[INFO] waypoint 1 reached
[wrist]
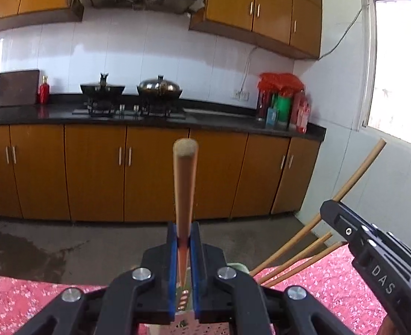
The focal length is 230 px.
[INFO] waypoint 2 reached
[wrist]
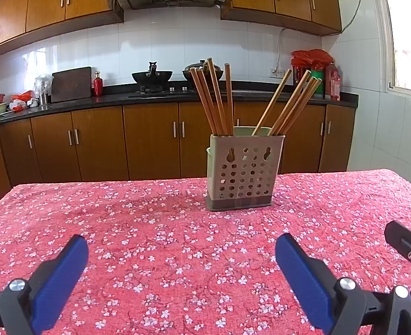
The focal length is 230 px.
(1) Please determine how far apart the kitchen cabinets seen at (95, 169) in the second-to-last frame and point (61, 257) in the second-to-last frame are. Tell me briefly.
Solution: They're about 0.59 m apart.
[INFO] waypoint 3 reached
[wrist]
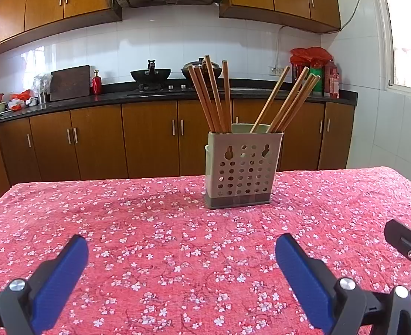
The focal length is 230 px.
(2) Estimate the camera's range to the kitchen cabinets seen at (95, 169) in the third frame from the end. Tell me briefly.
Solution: About 1.27 m from the camera.
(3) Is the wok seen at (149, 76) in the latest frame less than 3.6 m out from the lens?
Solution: yes
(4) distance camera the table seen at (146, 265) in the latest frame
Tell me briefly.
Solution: 0.28 m or so.
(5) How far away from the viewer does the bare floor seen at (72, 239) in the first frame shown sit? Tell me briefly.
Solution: Looks like 1.26 m.
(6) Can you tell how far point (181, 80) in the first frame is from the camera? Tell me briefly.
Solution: It's roughly 1.81 m from the lens.
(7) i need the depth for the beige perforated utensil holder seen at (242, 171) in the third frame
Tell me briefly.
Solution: Somewhere near 0.40 m.
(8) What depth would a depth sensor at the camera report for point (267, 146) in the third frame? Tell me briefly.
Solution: Roughly 0.39 m.
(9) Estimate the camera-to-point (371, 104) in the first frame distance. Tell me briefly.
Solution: 1.42 m, roughly.
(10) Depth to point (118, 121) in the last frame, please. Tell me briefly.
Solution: About 1.45 m from the camera.
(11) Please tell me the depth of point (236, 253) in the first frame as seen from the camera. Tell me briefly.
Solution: 1.46 m, roughly.
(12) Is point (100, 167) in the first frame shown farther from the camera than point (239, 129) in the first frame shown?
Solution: no
